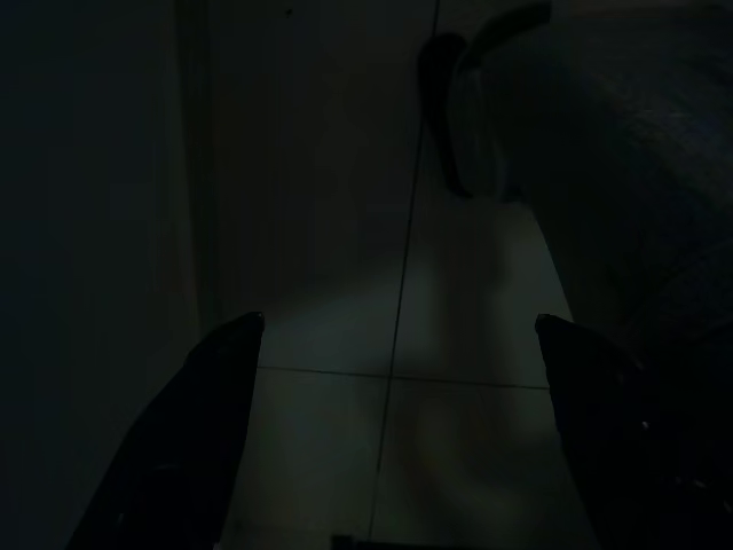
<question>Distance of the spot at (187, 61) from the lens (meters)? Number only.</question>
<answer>0.488</answer>
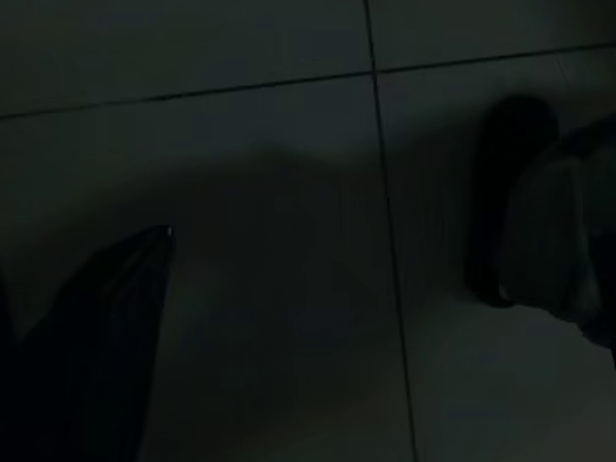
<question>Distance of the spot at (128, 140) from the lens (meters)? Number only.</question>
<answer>0.548</answer>
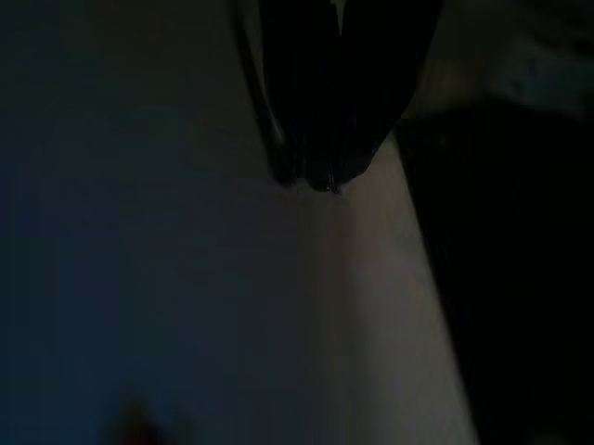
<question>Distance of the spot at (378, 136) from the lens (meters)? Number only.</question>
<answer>0.078</answer>
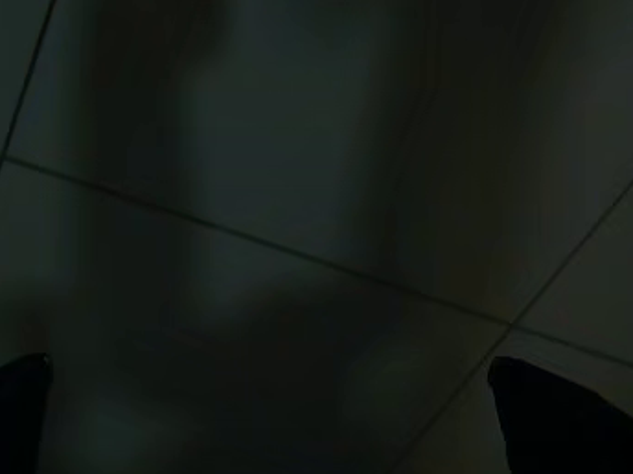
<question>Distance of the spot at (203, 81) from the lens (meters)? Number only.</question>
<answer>0.514</answer>
